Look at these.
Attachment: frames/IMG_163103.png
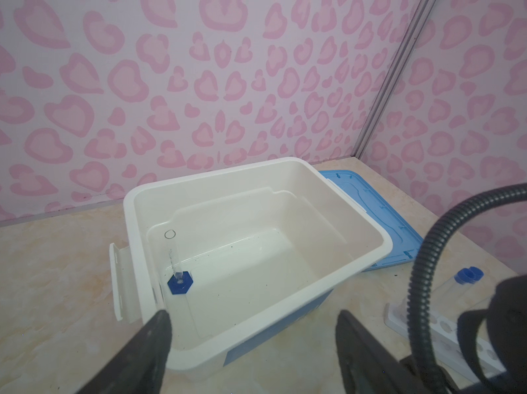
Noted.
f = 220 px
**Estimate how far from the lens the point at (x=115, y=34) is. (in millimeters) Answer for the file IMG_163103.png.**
370

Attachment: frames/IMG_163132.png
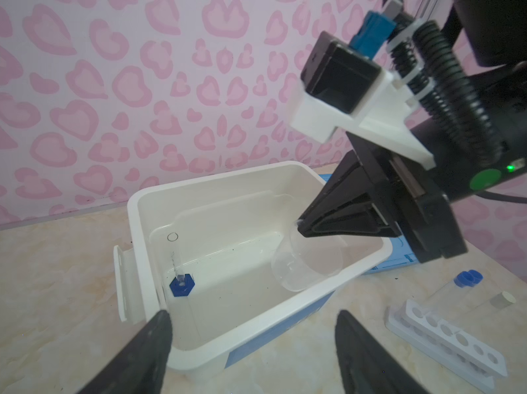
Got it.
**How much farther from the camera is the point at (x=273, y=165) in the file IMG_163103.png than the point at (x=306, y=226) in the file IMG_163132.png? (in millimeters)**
220

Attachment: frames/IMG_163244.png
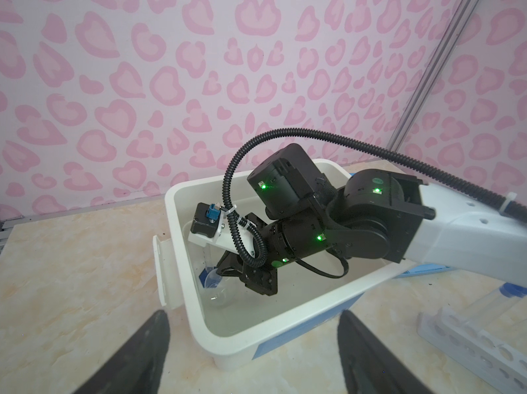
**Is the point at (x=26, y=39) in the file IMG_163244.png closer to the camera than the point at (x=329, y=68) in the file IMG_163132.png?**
no

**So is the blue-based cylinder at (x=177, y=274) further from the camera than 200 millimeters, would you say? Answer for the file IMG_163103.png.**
yes

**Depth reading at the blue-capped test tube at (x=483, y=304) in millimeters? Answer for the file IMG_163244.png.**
334

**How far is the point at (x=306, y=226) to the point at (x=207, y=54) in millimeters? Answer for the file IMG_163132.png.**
436

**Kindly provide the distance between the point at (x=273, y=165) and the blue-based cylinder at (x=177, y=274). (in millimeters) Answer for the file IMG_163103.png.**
258

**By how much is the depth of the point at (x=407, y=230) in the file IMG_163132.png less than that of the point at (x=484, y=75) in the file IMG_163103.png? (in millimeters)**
452

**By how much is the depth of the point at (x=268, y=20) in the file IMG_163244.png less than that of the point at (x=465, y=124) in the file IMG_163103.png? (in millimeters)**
194

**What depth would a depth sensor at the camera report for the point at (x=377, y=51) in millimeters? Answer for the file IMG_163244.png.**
622

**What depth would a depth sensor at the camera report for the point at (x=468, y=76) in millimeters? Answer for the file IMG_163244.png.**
671

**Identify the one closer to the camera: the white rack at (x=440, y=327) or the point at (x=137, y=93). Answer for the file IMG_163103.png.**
white rack at (x=440, y=327)

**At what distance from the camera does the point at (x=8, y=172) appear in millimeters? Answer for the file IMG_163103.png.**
395

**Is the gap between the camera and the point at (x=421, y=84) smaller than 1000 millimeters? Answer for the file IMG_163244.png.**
yes

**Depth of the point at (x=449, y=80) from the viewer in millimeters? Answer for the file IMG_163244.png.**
711

